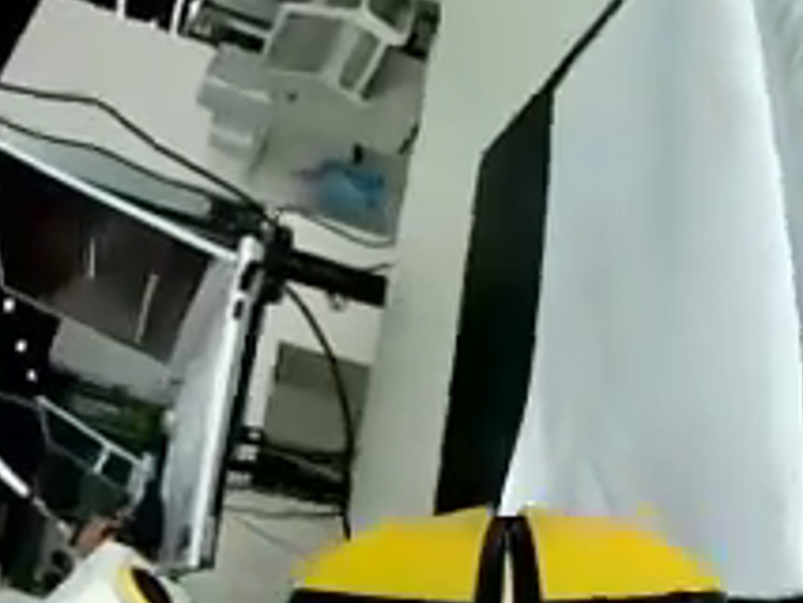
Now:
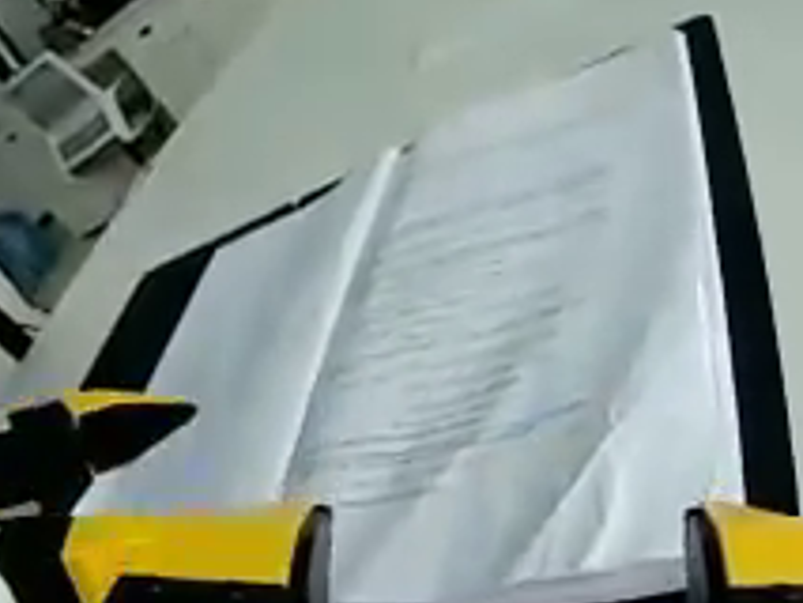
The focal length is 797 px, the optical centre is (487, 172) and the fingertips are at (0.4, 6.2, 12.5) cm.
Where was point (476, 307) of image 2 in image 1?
out of view
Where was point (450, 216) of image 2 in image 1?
out of view
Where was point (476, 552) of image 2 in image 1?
out of view
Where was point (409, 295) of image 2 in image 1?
out of view
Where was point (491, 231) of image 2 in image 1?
out of view
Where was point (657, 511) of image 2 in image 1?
out of view
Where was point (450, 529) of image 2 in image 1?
out of view
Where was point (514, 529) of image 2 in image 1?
out of view
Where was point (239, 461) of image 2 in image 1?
[717, 371]
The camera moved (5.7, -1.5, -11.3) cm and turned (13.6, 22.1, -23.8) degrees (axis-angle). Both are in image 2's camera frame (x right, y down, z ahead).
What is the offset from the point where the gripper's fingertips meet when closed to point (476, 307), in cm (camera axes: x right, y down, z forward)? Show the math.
Match in image 1: out of view, so can't triangulate
Estimated depth ≈ 32.4 cm
Right of the camera = (x - centre x) × depth / focal length = (476 - 487) × 32.4 / 797 = -0.4 cm
Down from the camera = (y - centre y) × depth / focal length = (307 - 172) × 32.4 / 797 = 5.5 cm
From the fingertips = (right, down, depth) - fingertips = (-0.4, 5.5, 32.4) - (0.4, 6.2, 12.5) = (-0.8, -0.7, 19.9) cm
Between the fingers? no
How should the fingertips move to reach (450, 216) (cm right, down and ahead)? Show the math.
Match in image 1: out of view, so can't triangulate
Estimated depth ≈ 38.5 cm
Right of the camera = (x - centre x) × depth / focal length = (450 - 487) × 38.5 / 797 = -1.8 cm
Down from the camera = (y - centre y) × depth / focal length = (216 - 172) × 38.5 / 797 = 2.1 cm
From the fingertips = (right, down, depth) - fingertips = (-1.8, 2.1, 38.5) - (0.4, 6.2, 12.5) = (-2.2, -4.1, 26.0) cm
Between the fingers? no
